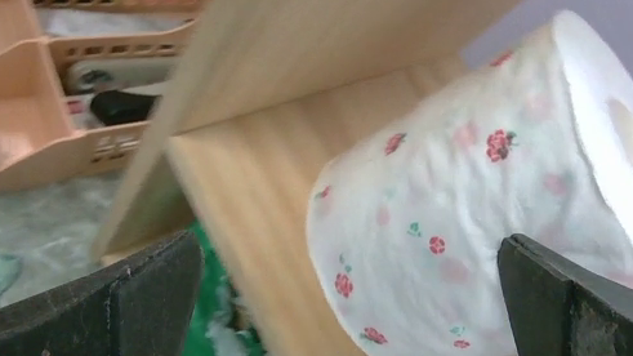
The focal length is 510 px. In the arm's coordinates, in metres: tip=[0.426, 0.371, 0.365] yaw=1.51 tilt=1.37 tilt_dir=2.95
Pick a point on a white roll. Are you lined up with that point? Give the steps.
White roll: at (544, 146)
Spot straight below the gripper: (264, 290)
Gap right in the image ≈ 0.042 m
Gap up in the image ≈ 0.026 m
Image right, in the arm's axes = (cos(yaw), sin(yaw)) = (cos(1.51), sin(1.51)) = (0.061, 0.998)
Image up, in the arm's axes = (-sin(yaw), cos(yaw)) = (-0.998, 0.061)
Move = gap right × image right + gap up × image up = 0.042 × (0.061, 0.998) + 0.026 × (-0.998, 0.061) = (-0.023, 0.044) m
New position = tip + move = (0.426, 0.371) + (-0.023, 0.044) = (0.403, 0.415) m
Distance to move = √((-0.023)² + 0.044²) = 0.050 m
Lined up (within 0.02 m)? 0.050 ≥ 0.02, so no
